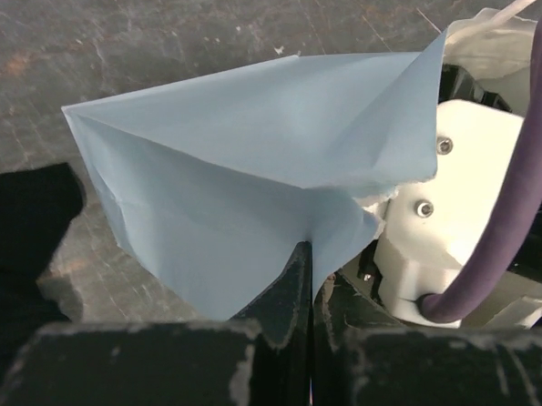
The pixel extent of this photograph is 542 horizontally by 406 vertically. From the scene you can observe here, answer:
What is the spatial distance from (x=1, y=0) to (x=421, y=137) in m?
0.37

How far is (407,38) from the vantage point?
0.48 m

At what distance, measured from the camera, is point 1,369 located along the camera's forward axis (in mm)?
283

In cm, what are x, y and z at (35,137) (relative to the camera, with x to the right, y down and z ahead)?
(-19.0, -5.4, 34.3)

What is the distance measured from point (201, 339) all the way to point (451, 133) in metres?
0.10

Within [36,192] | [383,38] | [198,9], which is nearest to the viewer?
[36,192]

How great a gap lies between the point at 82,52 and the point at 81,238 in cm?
16.0

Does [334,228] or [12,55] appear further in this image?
[12,55]

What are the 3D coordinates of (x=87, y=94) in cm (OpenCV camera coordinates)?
(-15.5, -9.3, 35.6)

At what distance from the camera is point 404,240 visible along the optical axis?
0.381 ft

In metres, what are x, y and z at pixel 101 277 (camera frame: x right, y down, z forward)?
(-0.143, 0.063, 0.356)

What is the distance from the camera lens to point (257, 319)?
0.262 ft

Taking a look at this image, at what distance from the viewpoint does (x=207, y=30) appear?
0.39 meters

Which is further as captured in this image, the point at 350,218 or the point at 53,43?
the point at 53,43

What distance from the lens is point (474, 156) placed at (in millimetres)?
112

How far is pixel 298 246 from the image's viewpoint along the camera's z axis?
0.444ft

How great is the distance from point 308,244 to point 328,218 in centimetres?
1.3

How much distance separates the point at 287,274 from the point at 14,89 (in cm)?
33.1

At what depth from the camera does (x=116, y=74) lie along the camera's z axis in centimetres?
36.4

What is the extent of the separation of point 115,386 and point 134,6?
1.329 feet

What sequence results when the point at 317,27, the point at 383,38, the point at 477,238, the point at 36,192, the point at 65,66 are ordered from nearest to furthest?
the point at 477,238 < the point at 36,192 < the point at 65,66 < the point at 317,27 < the point at 383,38

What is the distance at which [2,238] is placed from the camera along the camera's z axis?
0.30m

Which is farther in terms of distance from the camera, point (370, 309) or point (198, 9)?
point (198, 9)
